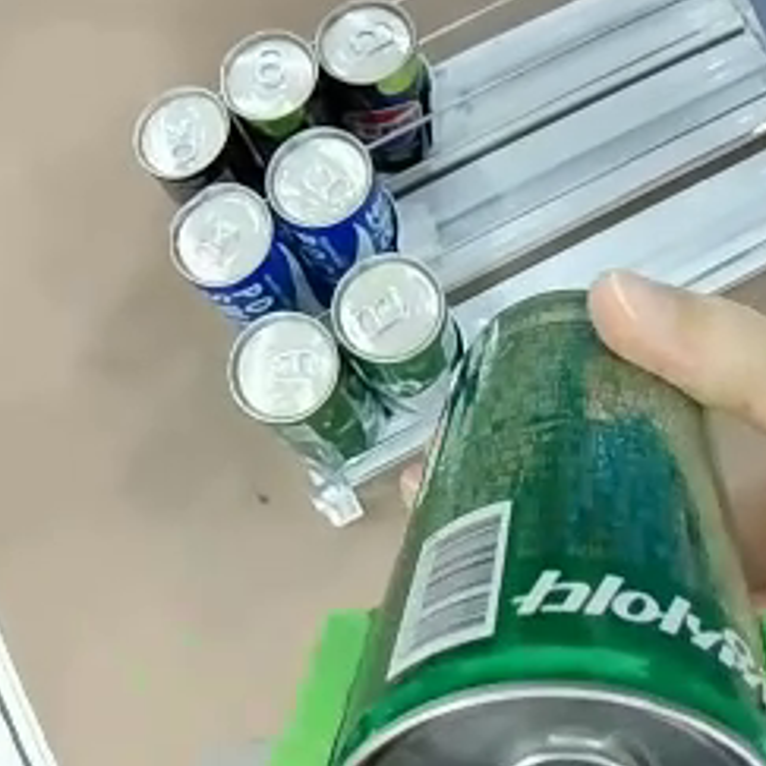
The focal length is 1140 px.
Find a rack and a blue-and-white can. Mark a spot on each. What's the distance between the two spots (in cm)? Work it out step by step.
Rack: at (622, 127), depth ~ 67.6 cm
Blue-and-white can: at (329, 197), depth ~ 52.4 cm
Difference in the image plane ~ 16.1 cm
Depth difference = 67.6 - 52.4 = 15.2 cm
Straight-line distance = sqrt(difference in the image plane**2 + depth difference**2) = sqrt(16.1**2 + 15.2**2) = 22.1 cm
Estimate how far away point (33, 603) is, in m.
0.62
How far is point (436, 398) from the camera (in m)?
0.60
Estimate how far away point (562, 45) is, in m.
0.69
